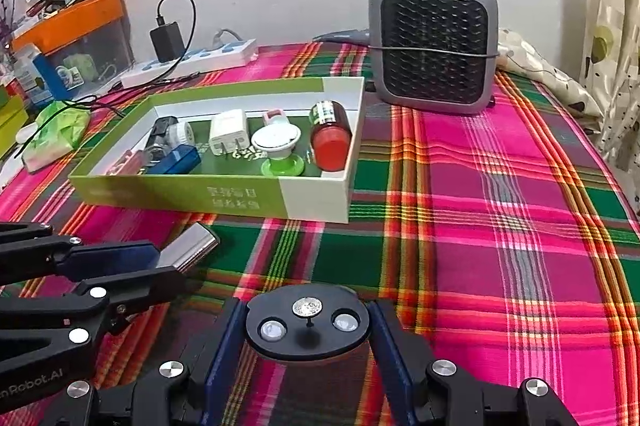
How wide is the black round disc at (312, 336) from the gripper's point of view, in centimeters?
Roughly 4.3 centimeters.
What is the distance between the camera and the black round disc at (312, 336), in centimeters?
It's roughly 10.3 centimeters from the lens.
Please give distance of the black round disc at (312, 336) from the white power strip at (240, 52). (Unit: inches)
approx 17.7 inches
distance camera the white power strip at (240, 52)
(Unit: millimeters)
Depth: 430 millimeters.
